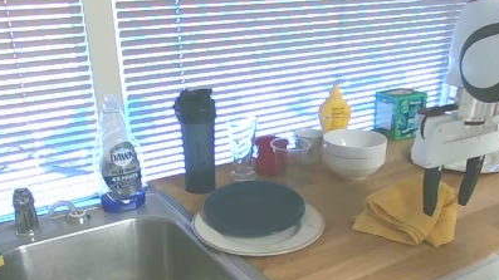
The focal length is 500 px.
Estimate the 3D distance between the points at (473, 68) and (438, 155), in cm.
17.3
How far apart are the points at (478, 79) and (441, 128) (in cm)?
13.0
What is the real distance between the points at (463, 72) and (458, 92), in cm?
11.1
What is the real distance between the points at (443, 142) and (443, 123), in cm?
3.3
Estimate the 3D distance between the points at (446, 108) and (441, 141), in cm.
5.2
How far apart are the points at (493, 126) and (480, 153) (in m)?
0.051
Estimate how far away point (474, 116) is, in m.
0.784
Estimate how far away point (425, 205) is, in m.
0.875
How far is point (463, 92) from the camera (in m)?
0.777
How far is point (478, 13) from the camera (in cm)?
73.3
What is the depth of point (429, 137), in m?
0.782
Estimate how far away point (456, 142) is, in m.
0.814
